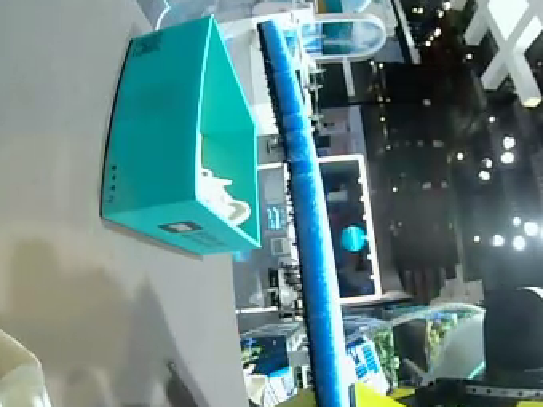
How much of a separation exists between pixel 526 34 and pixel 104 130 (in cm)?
585.4

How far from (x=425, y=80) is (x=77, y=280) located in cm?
770.7

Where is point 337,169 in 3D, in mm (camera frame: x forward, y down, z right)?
(6516, -666, 1269)

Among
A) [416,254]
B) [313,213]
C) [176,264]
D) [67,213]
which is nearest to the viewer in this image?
[313,213]

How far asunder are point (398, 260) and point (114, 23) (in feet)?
20.159

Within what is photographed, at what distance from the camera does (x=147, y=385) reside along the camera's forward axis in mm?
416

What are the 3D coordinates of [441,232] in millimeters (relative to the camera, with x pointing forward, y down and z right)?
(5778, 484, 3176)

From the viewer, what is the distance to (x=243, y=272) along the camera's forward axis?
5.498m

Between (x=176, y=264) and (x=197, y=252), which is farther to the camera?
(x=197, y=252)

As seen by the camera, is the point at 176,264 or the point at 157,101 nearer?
the point at 157,101

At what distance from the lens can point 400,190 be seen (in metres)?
6.150

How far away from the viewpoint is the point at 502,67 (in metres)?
4.630

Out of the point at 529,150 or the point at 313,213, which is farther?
the point at 529,150

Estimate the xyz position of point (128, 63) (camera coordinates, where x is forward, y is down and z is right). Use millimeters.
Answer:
(459, -219, -230)

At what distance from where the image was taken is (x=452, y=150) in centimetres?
609.8

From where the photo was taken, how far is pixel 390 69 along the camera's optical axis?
6795 mm

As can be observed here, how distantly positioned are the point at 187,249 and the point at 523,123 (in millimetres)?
5941

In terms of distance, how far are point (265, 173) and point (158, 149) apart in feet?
19.855

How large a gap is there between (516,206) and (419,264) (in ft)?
6.945

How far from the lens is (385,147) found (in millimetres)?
6405

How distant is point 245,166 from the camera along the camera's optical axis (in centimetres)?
76.9

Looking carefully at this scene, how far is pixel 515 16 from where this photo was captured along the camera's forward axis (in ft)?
13.340

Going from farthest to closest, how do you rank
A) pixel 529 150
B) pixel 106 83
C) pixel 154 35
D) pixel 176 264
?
1. pixel 529 150
2. pixel 176 264
3. pixel 154 35
4. pixel 106 83
